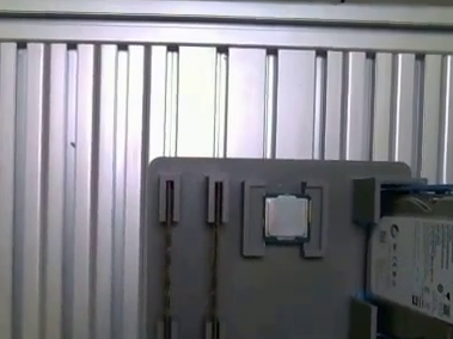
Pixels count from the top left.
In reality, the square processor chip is 1.3 inches wide.
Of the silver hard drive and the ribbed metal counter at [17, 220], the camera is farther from the ribbed metal counter.
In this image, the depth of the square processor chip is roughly 14.0 inches.
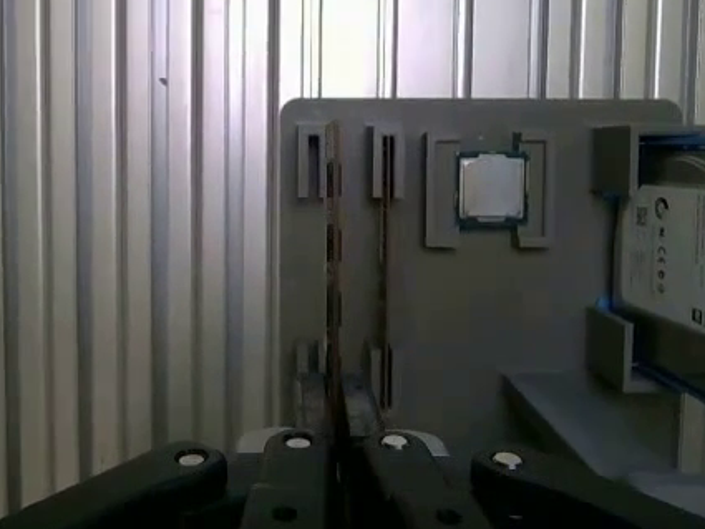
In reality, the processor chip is 1.3 inches wide.
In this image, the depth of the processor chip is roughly 12.7 inches.
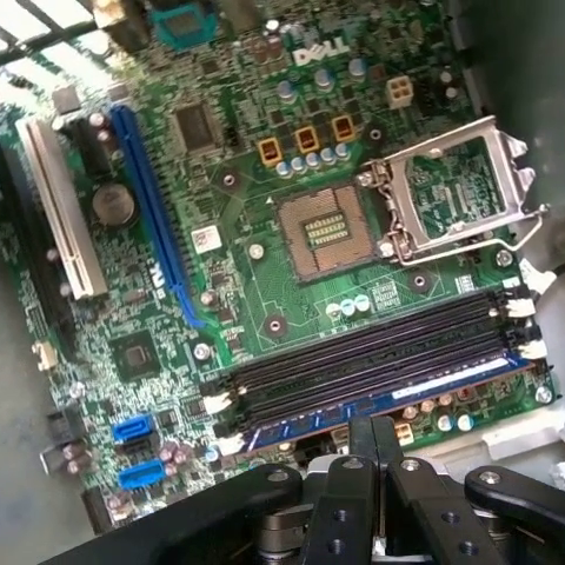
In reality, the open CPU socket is 1.6 inches wide.
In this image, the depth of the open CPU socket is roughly 9.0 inches.
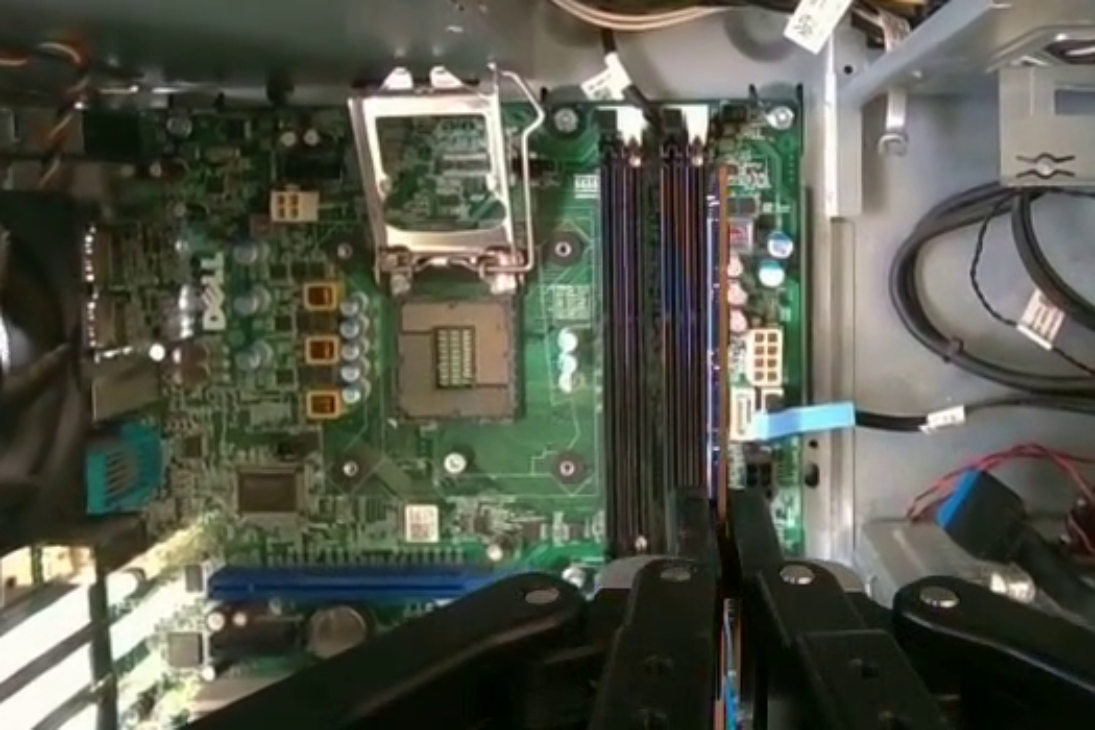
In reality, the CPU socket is 1.6 inches wide.
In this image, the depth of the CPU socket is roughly 11.1 inches.
